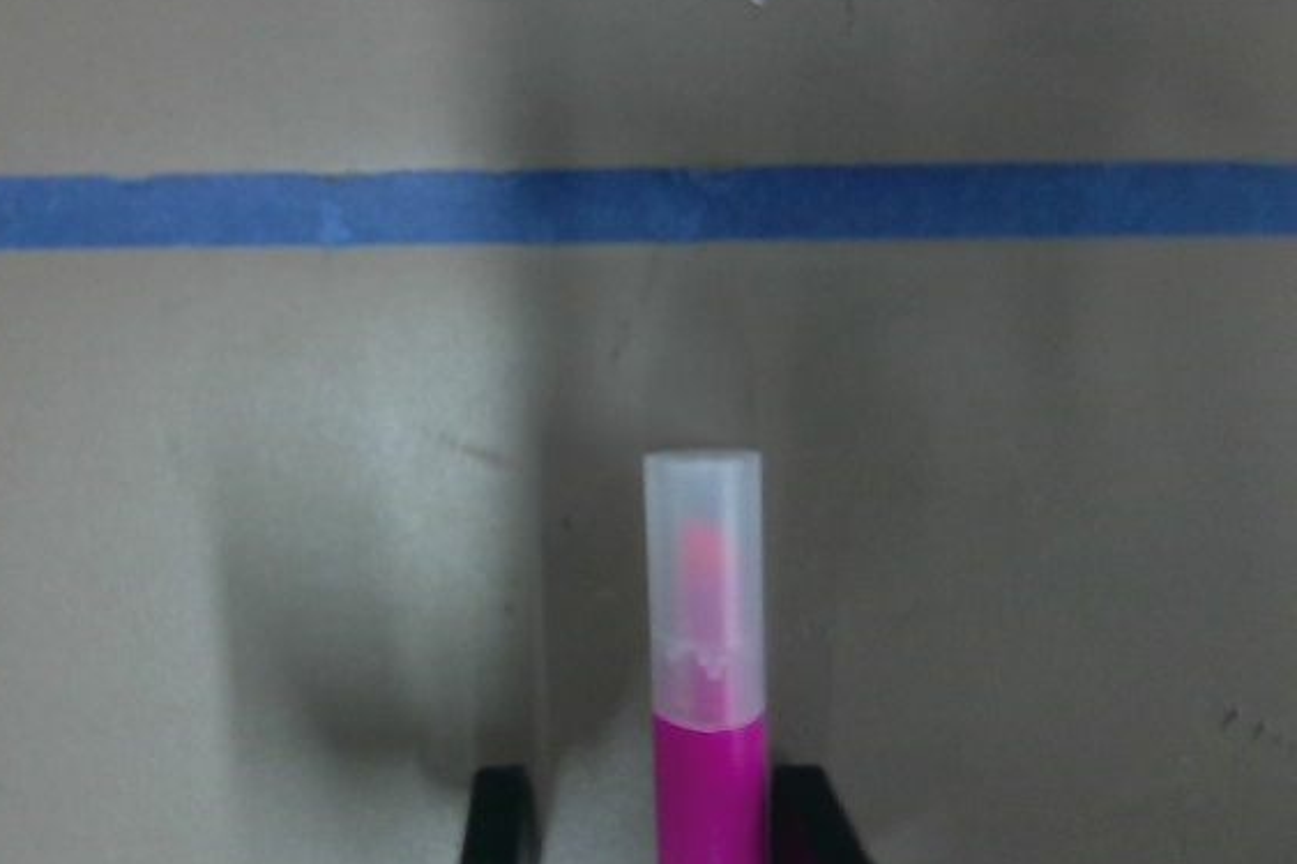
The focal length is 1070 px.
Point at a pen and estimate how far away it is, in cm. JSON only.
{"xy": [706, 588], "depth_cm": 14.4}
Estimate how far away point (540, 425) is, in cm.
14.8
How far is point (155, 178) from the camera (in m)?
0.14
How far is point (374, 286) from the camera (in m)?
0.15
